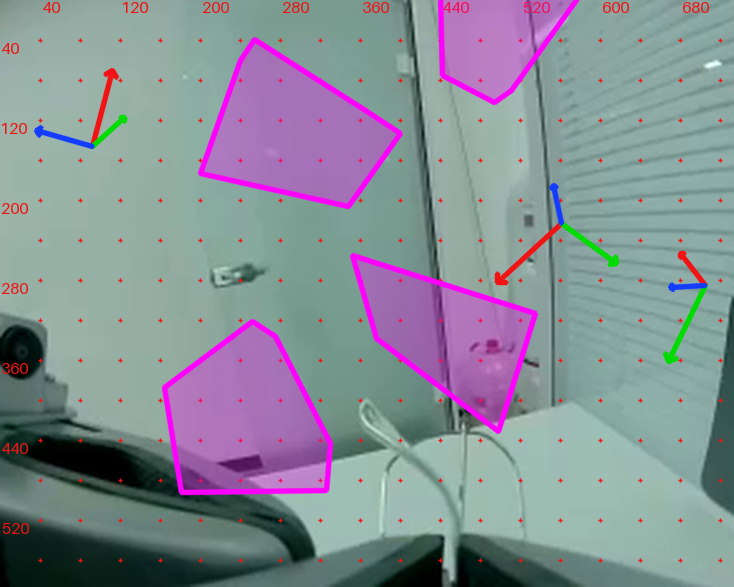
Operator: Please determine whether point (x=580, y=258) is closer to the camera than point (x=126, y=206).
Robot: Yes
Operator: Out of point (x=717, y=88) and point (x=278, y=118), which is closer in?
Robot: That's point (x=717, y=88).
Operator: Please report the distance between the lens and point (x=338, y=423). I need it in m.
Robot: Estimated at 1.48 m.
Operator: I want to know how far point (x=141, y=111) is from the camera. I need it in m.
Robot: Looks like 1.36 m.
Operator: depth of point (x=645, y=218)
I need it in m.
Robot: It's 0.37 m away.
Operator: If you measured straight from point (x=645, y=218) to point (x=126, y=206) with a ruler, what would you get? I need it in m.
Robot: Approximately 1.64 m.
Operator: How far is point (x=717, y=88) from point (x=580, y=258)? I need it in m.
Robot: Estimated: 0.31 m.
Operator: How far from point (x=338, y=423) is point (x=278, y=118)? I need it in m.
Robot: 1.18 m or so.
